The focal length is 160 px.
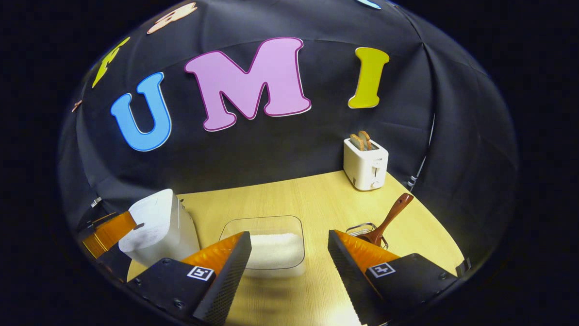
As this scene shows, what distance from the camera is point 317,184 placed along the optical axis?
646mm

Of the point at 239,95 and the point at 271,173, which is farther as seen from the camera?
the point at 271,173

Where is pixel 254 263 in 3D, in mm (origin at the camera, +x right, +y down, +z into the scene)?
(-88, 288, 314)

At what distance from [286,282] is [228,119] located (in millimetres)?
542

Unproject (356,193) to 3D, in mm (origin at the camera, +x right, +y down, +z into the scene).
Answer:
(258, 131, 550)

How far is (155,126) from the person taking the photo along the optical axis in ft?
1.235

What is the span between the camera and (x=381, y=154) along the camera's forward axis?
482mm

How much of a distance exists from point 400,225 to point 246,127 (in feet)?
1.997

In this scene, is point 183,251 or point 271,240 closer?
point 183,251

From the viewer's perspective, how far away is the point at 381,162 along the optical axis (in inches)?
18.97

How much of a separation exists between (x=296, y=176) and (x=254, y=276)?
509 mm

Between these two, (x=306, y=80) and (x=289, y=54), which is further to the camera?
(x=306, y=80)

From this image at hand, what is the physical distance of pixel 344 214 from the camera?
0.463m

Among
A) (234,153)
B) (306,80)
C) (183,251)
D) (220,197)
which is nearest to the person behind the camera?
(183,251)

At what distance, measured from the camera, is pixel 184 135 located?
445mm

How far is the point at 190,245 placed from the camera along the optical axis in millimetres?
301

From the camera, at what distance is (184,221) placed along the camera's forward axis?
0.353 meters

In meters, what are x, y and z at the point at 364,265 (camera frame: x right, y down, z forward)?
(0.051, 0.076, 0.074)

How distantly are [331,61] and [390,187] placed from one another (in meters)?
0.571

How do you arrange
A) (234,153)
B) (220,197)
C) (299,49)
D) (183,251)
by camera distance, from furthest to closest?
(220,197)
(234,153)
(299,49)
(183,251)

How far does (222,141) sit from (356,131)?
54.1 centimetres

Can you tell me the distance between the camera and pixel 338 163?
27.64 inches

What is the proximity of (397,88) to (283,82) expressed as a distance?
49.5cm
